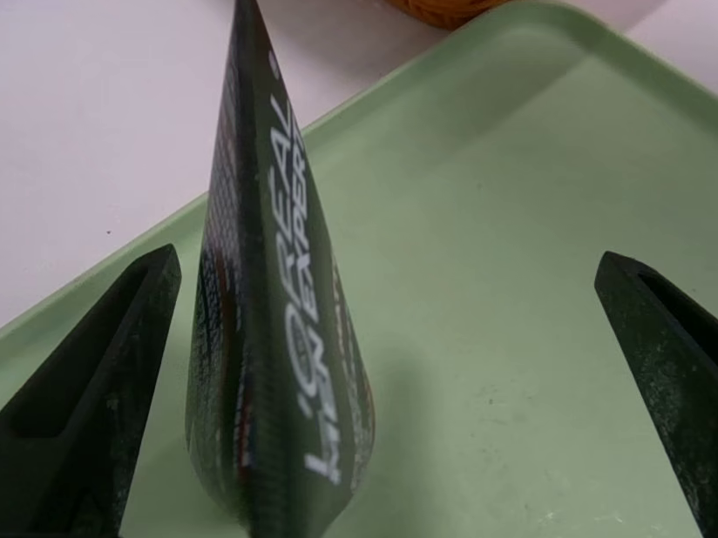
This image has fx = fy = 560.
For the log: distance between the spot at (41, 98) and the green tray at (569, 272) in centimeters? 22.2
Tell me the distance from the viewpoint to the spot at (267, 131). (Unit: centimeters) 6.7
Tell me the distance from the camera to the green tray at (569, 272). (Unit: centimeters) 20.6
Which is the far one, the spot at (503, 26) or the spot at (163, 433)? spot at (503, 26)
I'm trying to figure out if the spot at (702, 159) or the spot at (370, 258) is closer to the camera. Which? spot at (370, 258)
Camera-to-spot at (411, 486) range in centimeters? 16.5
